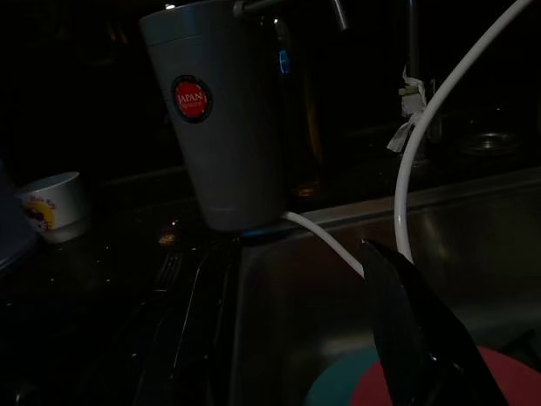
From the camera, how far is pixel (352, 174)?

About 0.516 m.

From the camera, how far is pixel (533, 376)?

About 0.358 m.

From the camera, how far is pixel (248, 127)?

About 0.373 m.

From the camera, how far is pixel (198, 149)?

About 0.382 m.

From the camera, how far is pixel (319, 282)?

About 0.451 m.

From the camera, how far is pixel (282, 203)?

About 0.437 m.

